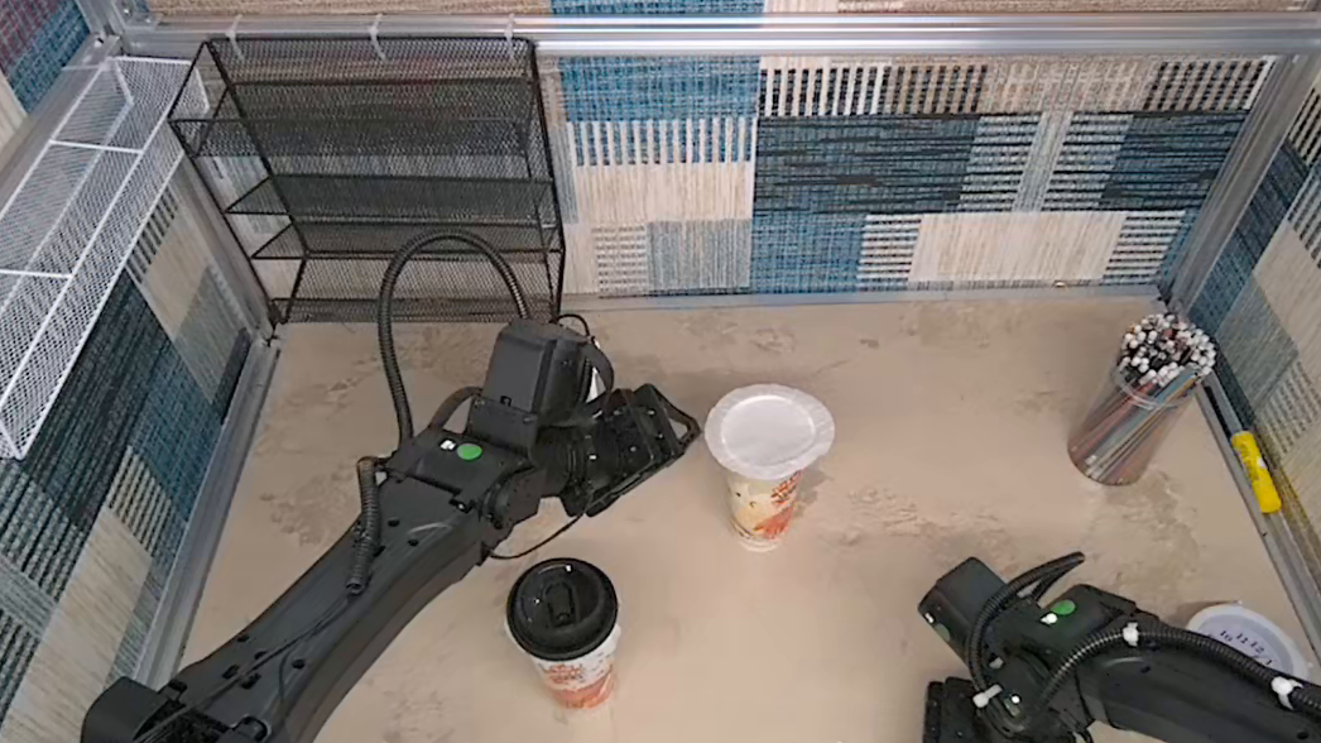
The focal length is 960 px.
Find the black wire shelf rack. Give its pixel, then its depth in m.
(337, 157), 1.103 m
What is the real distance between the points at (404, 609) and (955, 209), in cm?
88.4
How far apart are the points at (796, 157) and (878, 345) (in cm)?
25.4
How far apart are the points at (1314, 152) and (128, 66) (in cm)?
120.9
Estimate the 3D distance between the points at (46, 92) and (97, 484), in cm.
36.5
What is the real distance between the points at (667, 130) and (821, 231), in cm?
24.4
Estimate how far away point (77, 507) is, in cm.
89.4
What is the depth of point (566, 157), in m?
1.11
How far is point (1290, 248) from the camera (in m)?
1.05
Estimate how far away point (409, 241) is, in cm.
70.9
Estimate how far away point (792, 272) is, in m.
1.25
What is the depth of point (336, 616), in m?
0.50
